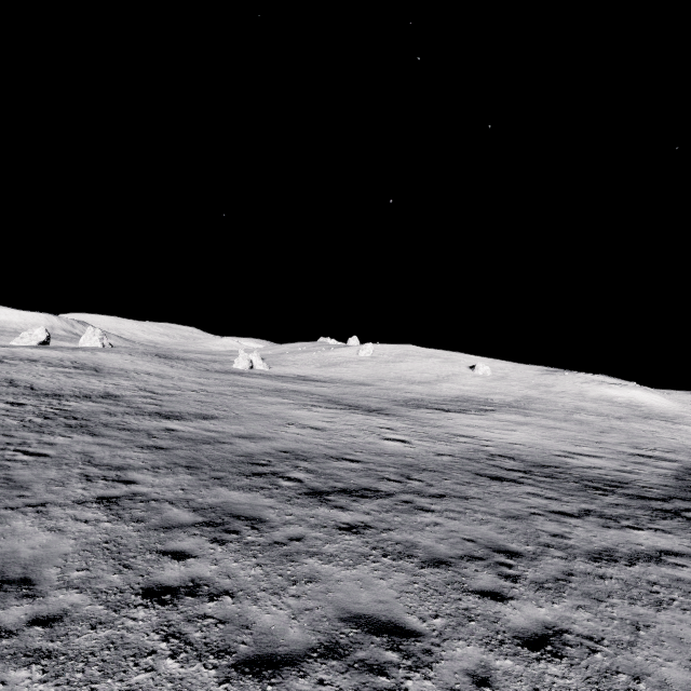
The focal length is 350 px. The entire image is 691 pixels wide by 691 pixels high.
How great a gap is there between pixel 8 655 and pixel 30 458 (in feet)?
27.2

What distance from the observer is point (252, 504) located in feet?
29.2

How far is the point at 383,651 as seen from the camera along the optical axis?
15.6 feet

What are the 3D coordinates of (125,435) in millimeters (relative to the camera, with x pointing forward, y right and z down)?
(13914, -8848, 3631)

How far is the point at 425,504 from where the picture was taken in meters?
10.2

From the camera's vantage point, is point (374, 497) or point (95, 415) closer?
point (374, 497)

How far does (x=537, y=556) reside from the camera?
7879mm

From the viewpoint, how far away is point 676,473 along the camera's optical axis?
61.1 feet

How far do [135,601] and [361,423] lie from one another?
59.0 feet

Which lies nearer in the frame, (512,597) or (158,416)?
(512,597)

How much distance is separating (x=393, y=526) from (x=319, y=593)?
3.25 meters

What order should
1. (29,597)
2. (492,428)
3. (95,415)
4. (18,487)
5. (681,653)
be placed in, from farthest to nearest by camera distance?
(492,428)
(95,415)
(18,487)
(681,653)
(29,597)

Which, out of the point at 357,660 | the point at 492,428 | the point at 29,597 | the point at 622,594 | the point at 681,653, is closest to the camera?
the point at 357,660

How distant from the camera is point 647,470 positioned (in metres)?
18.6

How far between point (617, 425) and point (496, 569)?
38564mm

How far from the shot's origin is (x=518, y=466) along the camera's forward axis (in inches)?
635

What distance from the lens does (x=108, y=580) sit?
553 cm

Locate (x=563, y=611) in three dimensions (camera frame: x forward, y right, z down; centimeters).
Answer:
(604, 380, 465)

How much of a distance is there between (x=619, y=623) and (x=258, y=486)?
8424 millimetres

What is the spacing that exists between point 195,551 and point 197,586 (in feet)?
3.51

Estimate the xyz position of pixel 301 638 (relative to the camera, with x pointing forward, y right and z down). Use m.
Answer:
(4.81, -0.61, 4.08)

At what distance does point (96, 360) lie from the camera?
138ft
